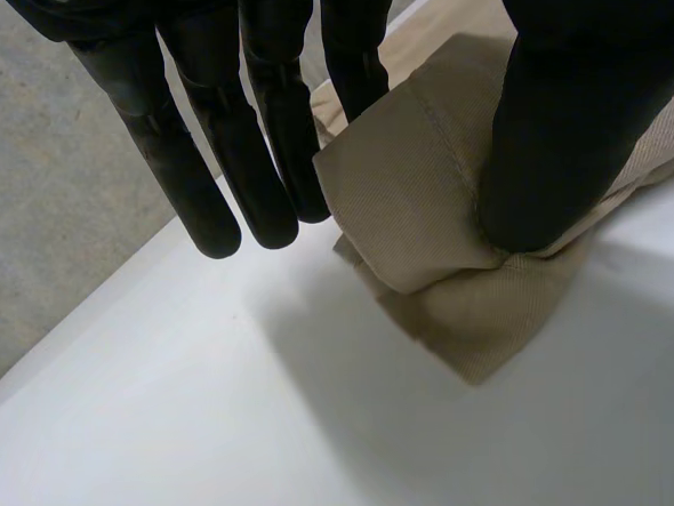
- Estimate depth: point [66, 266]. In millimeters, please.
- 532 mm.
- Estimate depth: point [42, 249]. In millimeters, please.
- 518 mm.
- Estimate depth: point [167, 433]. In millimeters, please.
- 211 mm.
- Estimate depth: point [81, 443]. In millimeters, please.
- 256 mm.
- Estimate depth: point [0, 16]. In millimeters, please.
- 462 mm.
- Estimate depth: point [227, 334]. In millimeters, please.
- 242 mm.
